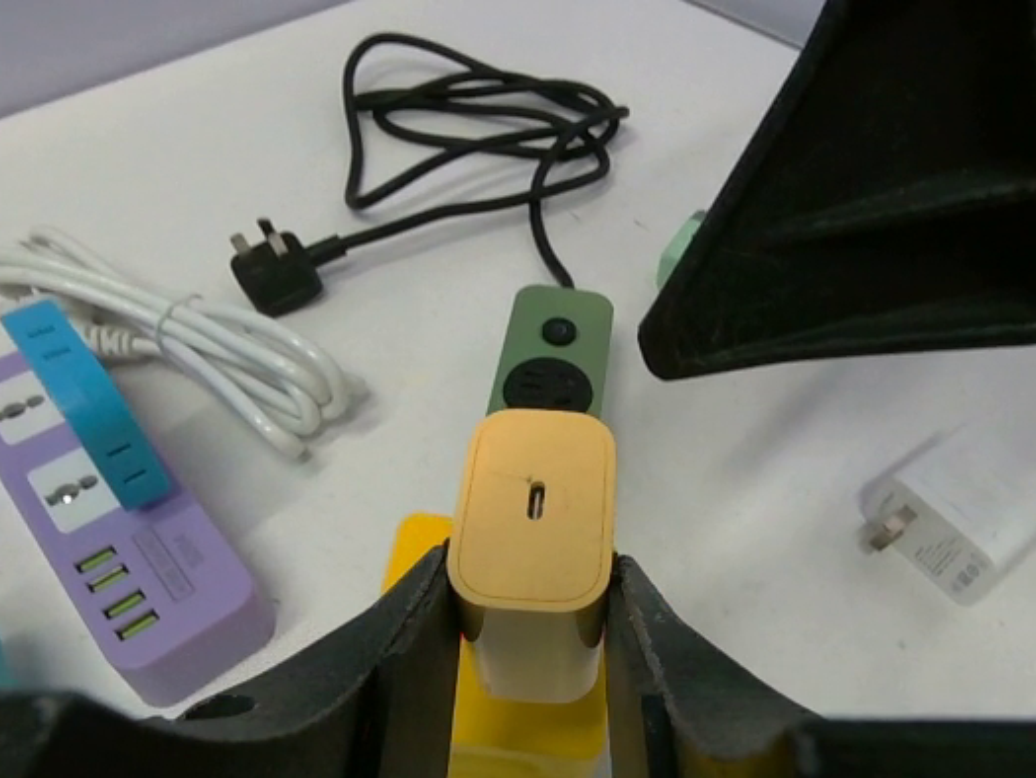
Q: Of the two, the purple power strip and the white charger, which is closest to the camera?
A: purple power strip
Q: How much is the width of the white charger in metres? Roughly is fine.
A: 0.05
